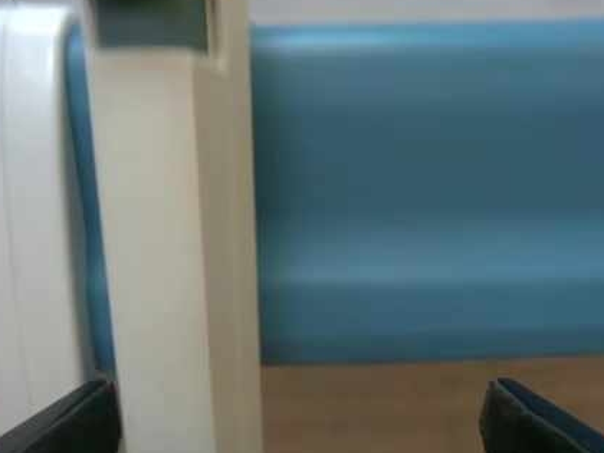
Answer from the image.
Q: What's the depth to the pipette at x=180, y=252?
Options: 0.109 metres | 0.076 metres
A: 0.076 metres
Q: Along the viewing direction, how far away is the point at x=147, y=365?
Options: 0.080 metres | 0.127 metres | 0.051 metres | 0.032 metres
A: 0.080 metres
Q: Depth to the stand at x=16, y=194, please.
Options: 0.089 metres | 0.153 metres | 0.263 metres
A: 0.089 metres
